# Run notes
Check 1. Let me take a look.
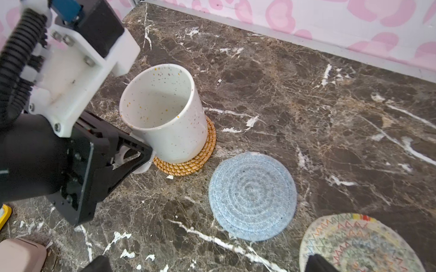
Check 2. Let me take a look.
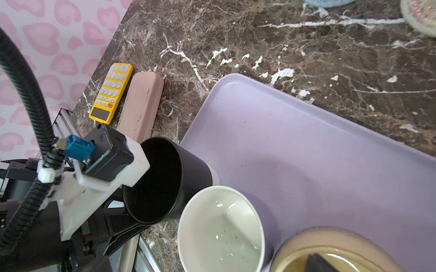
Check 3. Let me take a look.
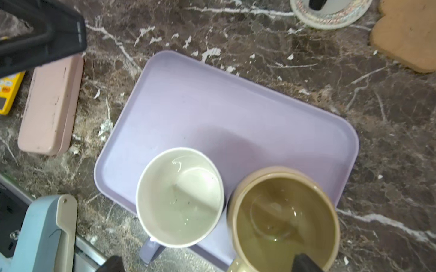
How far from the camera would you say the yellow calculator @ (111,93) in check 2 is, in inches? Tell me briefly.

Estimated at 17.8 in.

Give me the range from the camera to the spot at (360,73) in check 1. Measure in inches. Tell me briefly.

Depth: 12.2 in.

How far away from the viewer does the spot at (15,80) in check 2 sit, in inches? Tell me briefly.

Roughly 3.5 in.

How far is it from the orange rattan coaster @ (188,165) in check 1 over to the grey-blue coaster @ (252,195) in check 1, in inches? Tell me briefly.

That's roughly 3.8 in.

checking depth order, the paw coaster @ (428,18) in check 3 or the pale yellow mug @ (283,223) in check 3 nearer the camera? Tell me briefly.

That's the pale yellow mug.

